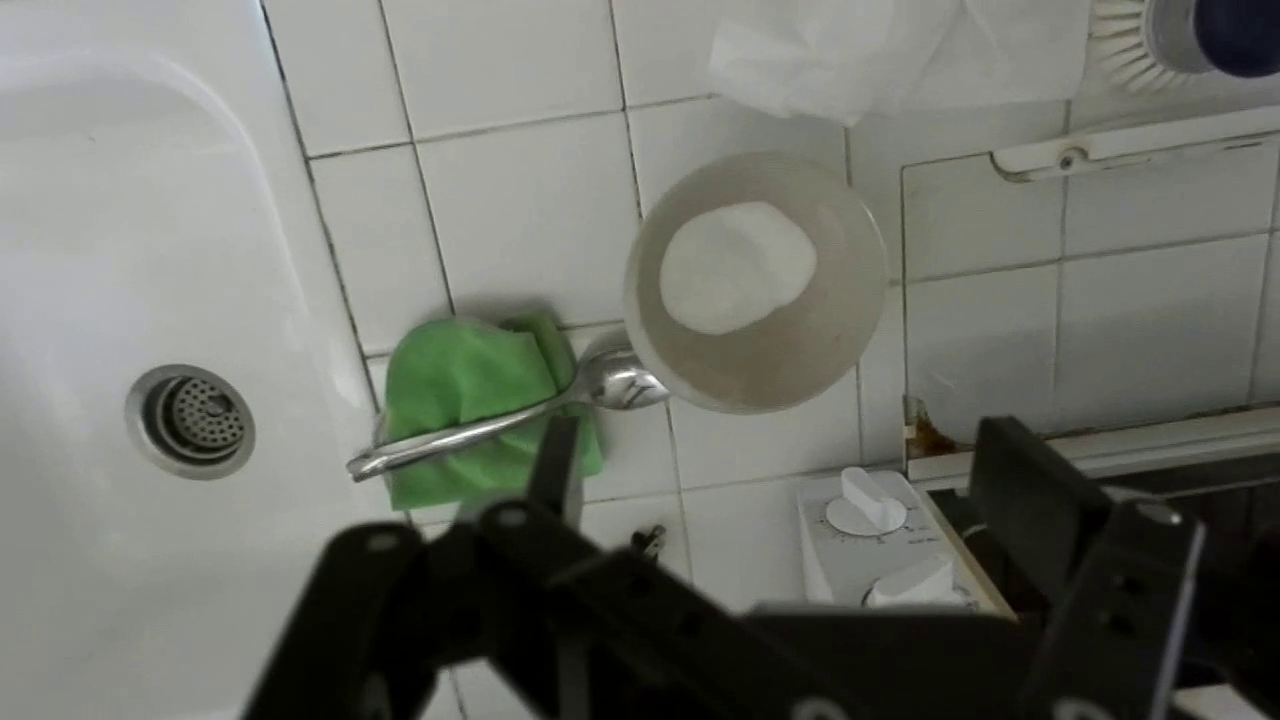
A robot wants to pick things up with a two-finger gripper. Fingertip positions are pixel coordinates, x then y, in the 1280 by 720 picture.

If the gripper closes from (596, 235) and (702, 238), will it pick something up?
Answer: Yes

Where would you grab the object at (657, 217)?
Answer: [[582, 320], [696, 275]]

